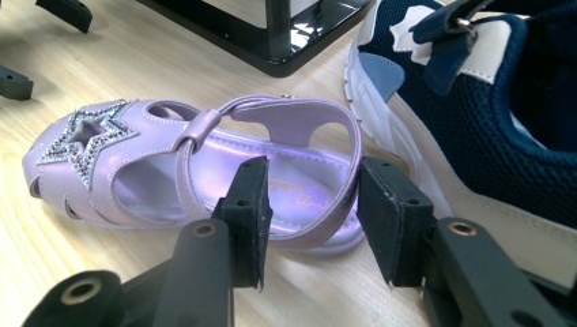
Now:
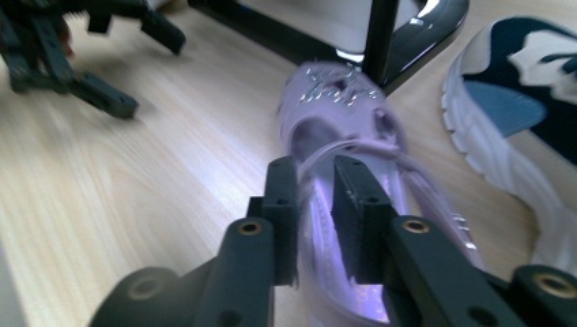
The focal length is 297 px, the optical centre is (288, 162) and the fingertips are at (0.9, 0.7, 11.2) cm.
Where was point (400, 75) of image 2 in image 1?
[308, 50]
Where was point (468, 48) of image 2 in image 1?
[364, 22]
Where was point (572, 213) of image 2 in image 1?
[427, 165]
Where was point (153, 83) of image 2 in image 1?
[57, 63]
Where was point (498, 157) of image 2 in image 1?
[382, 121]
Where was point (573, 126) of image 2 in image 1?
[420, 84]
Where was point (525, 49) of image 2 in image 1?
[403, 22]
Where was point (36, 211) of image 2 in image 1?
out of view
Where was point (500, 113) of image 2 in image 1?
[379, 80]
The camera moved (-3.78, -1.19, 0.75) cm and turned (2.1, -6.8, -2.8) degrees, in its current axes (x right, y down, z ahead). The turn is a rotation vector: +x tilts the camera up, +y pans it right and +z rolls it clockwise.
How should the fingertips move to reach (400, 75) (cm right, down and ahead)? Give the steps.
Match in image 1: (308, 50)
Lens distortion: small
Without the rotation = (308, 50) rotated by (-2.1, 6.8, 2.8) degrees = (349, 63)
Shift in x = 349 − 400 = -51 px
Pixels from centre = 349 − 288 = 61 px
Depth = (focal length × move right − pixels from centre × move ahead) / shift = (297 × (-3.78) − 61 × 0.75) / (-51) = (-1122.66 − 45.75) / (-51) = -1168.41 / (-51) = 22.9 cm
Right of the camera ≈ 8.8 cm
Down from the camera ≈ -6.8 cm
From the fingertips = (right, down, depth) − fingertips = (8.8, -6.8, 22.9) − (0.9, 0.7, 11.2) = (7.9, -7.5, 11.7) cm
Between the fingers? no
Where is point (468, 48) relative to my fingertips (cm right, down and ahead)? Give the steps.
Match in image 1: (364, 22)
Lens distortion: small
Without the rotation = (364, 22) rotated by (-2.1, 6.8, 2.8) degrees = (408, 35)
Shift in x = 408 − 468 = -60 px
Pixels from centre = 408 − 288 = 120 px
Depth = (focal length × move right − pixels from centre × move ahead) / shift = (297 × (-3.78) − 120 × 0.75) / (-60) = (-1122.66 − 90) / (-60) = -1212.66 / (-60) = 20.2 cm
Right of the camera ≈ 12.4 cm
Down from the camera ≈ -7.9 cm
From the fingertips = (right, down, depth) − fingertips = (12.4, -7.9, 20.2) − (0.9, 0.7, 11.2) = (11.5, -8.6, 9.0) cm
Between the fingers? no
